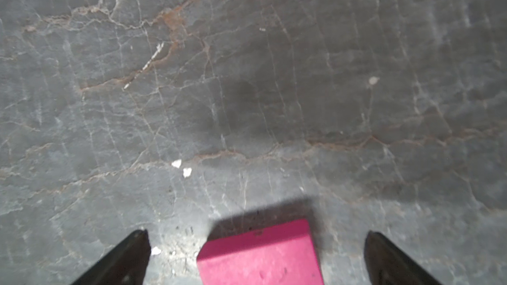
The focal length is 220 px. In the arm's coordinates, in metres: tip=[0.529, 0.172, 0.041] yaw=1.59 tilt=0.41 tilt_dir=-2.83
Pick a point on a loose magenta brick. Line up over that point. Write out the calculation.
Loose magenta brick: pixel (259, 267)
Going straight down, the gripper lands at: (267, 211)
Error right in the picture ≈ -0.002 m
Error up in the picture ≈ -0.020 m
Picture right, in the arm's axes = (cos(yaw), sin(yaw)) = (cos(1.59), sin(1.59)) = (-0.019, 1.000)
Picture up, in the arm's axes = (-sin(yaw), cos(yaw)) = (-1.000, -0.019)
Move = error right × picture right + error up × picture up = -0.002 × (-0.019, 1.000) + (-0.020) × (-1.000, -0.019) = (0.020, -0.002) m
New position = tip + move = (0.529, 0.172) + (0.020, -0.002) = (0.549, 0.170) m
Length of the move = √(0.020² + (-0.002)²) = 0.02010 m
Already lined up (within 0.02 m)? 0.02010 ≥ 0.02, so no
